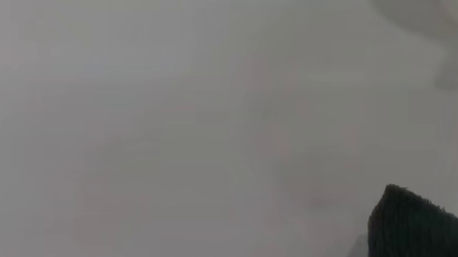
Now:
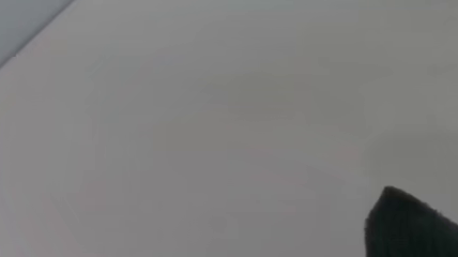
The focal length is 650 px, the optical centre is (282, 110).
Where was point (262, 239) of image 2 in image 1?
out of view
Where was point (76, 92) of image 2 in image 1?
out of view
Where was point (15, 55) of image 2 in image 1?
out of view
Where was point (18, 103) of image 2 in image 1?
out of view
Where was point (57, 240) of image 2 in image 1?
out of view
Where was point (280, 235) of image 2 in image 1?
out of view
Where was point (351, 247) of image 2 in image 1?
out of view
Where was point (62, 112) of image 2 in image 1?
out of view
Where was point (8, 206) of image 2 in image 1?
out of view
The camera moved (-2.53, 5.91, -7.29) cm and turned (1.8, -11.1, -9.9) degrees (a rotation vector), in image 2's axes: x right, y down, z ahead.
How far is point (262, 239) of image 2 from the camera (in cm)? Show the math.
In image 1: out of view, so can't triangulate
Depth ≈ 28.9 cm
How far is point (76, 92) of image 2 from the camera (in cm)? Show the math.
In image 1: out of view, so can't triangulate
Depth ≈ 37.8 cm
